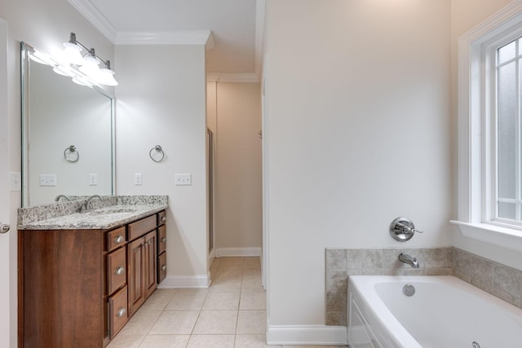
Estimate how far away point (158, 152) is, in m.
2.44
